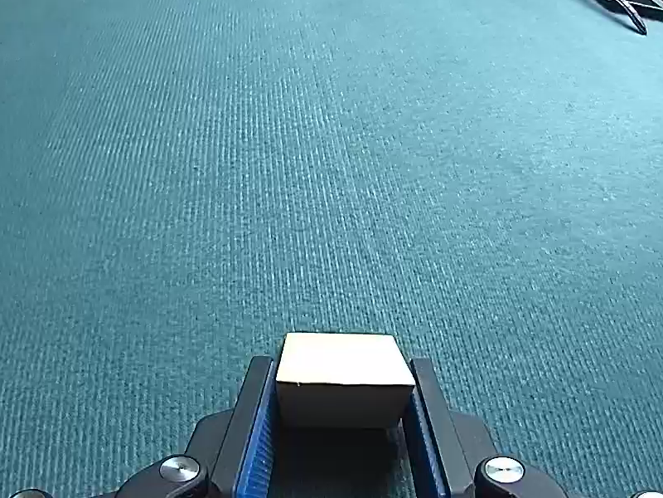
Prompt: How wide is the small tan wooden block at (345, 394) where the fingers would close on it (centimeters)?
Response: 3.0 cm

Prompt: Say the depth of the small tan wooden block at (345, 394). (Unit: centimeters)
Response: 10.8 cm

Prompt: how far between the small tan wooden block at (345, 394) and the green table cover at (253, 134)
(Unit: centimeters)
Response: 12.2 cm

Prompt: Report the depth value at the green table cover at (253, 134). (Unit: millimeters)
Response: 197 mm

